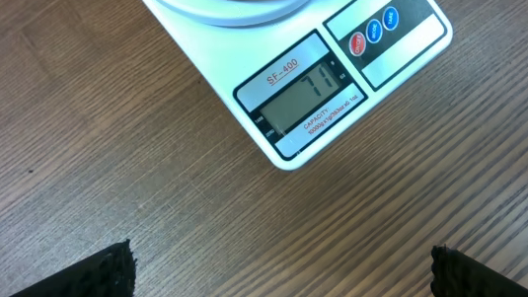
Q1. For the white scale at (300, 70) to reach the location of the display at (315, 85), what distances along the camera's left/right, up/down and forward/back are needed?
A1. right 0.9 centimetres, down 0.9 centimetres, forward 0.1 centimetres

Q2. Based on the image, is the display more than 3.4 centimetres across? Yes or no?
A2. no

